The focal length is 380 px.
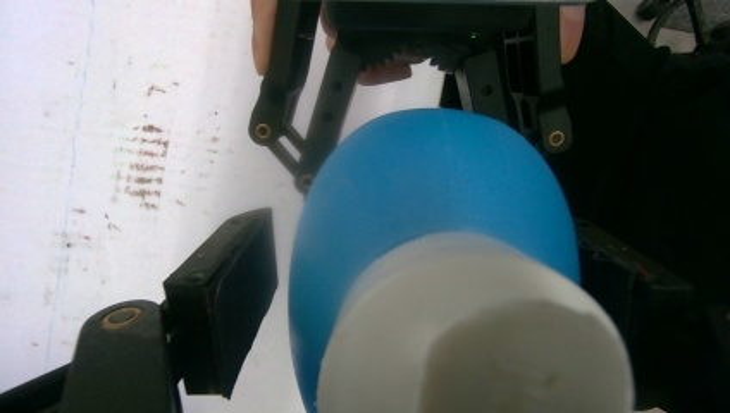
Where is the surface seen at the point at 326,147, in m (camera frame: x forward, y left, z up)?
(0.115, 0.012, 0.018)

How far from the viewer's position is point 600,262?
89 millimetres

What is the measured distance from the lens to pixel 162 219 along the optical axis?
326 mm

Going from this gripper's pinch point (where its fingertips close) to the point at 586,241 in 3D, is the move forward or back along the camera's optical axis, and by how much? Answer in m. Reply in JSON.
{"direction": "back", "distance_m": 0.018}

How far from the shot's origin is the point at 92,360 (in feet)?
0.227

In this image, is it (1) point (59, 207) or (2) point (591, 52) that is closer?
(1) point (59, 207)

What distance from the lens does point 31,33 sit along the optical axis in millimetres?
312

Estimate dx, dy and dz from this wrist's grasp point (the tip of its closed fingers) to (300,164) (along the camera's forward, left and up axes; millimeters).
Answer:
(5, 30, 21)

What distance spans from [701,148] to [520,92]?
0.352 meters

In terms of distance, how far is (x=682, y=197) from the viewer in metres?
0.341

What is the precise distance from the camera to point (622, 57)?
408 millimetres

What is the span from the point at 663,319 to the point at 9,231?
0.443 m

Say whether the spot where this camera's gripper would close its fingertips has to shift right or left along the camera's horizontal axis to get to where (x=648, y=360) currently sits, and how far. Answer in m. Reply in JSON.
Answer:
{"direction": "right", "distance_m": 0.051}

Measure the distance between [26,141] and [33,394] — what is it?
34.6cm

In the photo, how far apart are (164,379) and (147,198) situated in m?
0.303

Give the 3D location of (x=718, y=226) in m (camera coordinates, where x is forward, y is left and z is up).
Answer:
(0.319, -0.304, -0.017)

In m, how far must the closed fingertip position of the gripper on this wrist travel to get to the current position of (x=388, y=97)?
0.240

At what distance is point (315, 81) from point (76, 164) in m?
0.218

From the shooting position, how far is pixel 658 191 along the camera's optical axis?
0.358m

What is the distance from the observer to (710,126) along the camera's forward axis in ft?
1.102

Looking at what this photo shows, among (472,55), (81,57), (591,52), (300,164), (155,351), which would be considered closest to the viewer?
(155,351)

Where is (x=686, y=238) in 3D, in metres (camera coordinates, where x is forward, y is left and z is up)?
(0.335, -0.290, -0.028)

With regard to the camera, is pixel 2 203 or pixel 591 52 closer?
pixel 2 203

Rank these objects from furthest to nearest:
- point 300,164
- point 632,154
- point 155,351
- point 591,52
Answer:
point 591,52 → point 632,154 → point 300,164 → point 155,351

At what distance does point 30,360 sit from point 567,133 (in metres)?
0.447

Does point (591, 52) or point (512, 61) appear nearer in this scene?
point (512, 61)

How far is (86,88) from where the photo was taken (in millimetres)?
316
